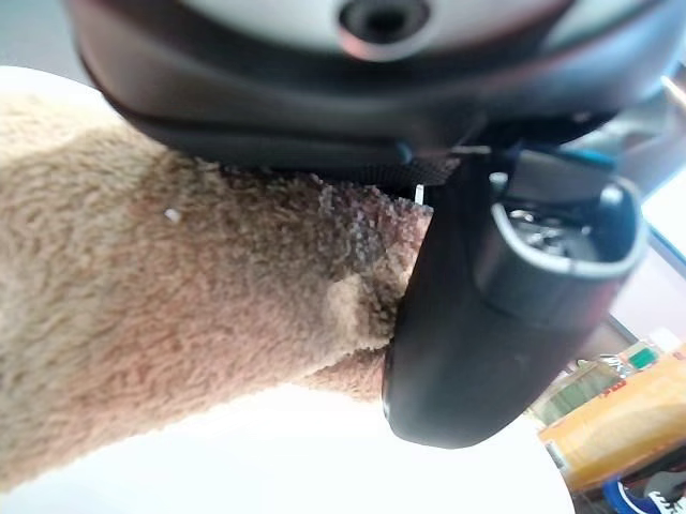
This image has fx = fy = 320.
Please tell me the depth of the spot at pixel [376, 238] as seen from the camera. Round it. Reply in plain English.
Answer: Looks like 8 centimetres.
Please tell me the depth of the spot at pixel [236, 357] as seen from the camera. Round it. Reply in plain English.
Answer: Looks like 7 centimetres.
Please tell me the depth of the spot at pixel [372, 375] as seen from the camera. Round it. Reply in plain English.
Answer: Looks like 9 centimetres.
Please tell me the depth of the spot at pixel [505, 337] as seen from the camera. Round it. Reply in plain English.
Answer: Looks like 6 centimetres.
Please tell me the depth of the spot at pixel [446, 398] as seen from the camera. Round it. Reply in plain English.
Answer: Looks like 7 centimetres.
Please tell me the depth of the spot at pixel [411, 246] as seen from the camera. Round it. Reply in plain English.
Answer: Looks like 8 centimetres.
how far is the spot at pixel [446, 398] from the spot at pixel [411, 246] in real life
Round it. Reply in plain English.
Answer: 4 centimetres or so.
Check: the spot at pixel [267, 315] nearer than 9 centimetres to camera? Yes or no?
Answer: yes
